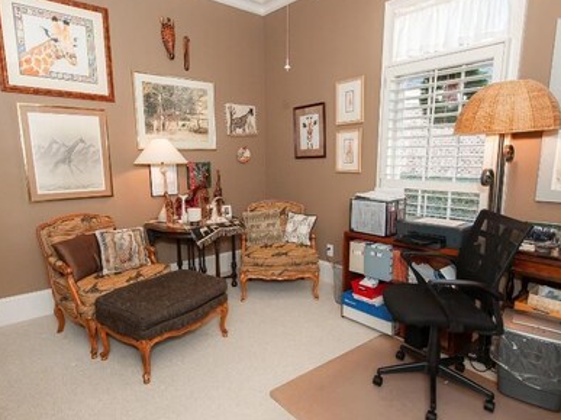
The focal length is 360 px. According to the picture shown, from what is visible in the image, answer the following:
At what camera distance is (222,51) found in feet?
13.6

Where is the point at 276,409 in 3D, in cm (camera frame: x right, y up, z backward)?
(-3, -115, -202)

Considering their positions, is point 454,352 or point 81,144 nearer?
point 454,352

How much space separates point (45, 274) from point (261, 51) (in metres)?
3.46

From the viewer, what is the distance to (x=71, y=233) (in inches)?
119

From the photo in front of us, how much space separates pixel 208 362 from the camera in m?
2.48

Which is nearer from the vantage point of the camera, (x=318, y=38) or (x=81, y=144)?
(x=81, y=144)

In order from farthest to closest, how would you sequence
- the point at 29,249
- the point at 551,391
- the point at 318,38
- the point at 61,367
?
the point at 318,38, the point at 29,249, the point at 61,367, the point at 551,391

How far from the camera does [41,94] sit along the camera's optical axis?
304cm

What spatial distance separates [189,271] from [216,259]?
87 centimetres

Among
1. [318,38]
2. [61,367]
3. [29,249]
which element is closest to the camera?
[61,367]

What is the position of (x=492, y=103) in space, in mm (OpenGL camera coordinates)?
(1228, 615, -2134)

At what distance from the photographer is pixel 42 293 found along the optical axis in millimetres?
3174

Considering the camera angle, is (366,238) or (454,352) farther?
(366,238)

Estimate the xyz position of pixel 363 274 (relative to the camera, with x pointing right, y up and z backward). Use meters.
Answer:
(0.75, -0.59, -3.26)

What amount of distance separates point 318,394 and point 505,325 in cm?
119

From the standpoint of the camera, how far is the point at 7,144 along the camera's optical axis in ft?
9.61

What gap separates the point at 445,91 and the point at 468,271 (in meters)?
1.55

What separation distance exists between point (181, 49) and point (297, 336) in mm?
3118

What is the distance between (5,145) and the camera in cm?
292

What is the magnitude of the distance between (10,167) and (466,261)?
3.57 metres

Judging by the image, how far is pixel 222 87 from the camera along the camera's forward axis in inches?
165

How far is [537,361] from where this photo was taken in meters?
2.04
